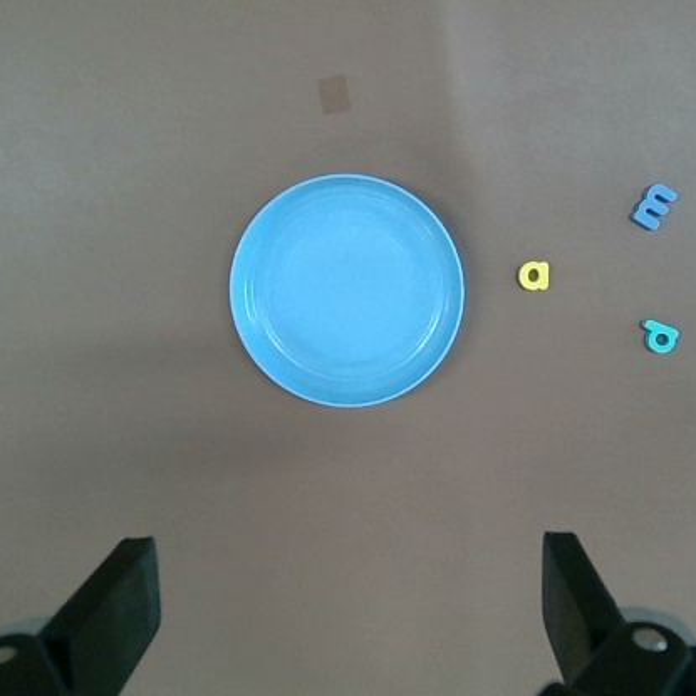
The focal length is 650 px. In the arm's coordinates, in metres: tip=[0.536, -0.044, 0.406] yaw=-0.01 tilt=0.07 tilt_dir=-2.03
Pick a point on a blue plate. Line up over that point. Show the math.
Blue plate: pixel (346, 284)
Going straight down, the gripper lands at: (396, 301)
Gap right in the image ≈ -0.044 m
Gap up in the image ≈ 0.016 m
Image right, in the arm's axes = (cos(yaw), sin(yaw)) = (cos(-0.01), sin(-0.01)) = (1.000, -0.010)
Image up, in the arm's axes = (-sin(yaw), cos(yaw)) = (0.010, 1.000)
Move = gap right × image right + gap up × image up = -0.044 × (1.000, -0.010) + 0.016 × (0.010, 1.000) = (-0.044, 0.016) m
Goal = tip + move = (0.536, -0.044) + (-0.044, 0.016) = (0.492, -0.028) m
Length of the move = √((-0.044)² + 0.016²) = 0.047 m
Lined up already (within 0.02 m)? 0.047 ≥ 0.02, so no
